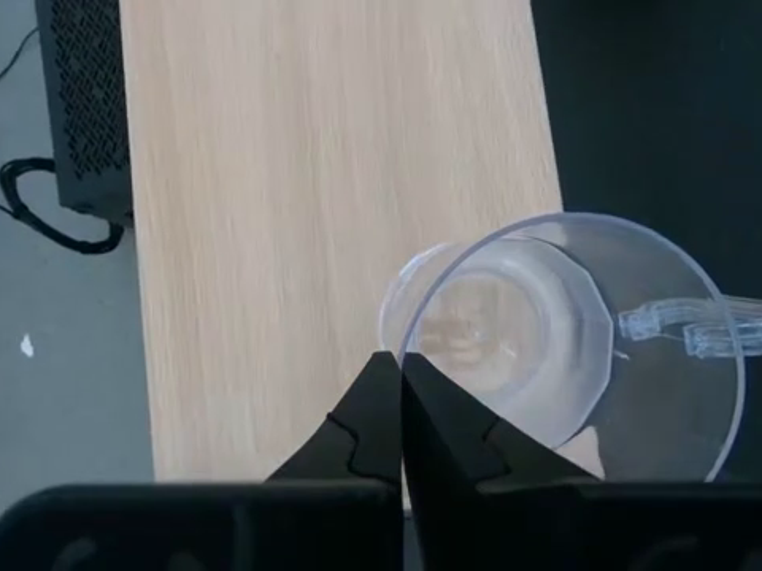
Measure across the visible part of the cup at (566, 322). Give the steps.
Real size ≈ 12.6 cm
Endpoints: (428, 250), (741, 413)
Apparent size = √((741 - 428)² + (413 - 250)²) = 353 px
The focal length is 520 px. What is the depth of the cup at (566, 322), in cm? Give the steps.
Distance from the camera = focal length × real size / apparent size = 520 × 12.6 / 353 = 18.6 cm
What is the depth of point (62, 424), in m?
1.321
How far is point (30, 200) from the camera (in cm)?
126.6
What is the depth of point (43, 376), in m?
1.341
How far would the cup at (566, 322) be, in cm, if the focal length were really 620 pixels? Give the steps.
Distance from the camera = focal length × real size / apparent size = 620 × 12.6 / 353 = 22.1 cm
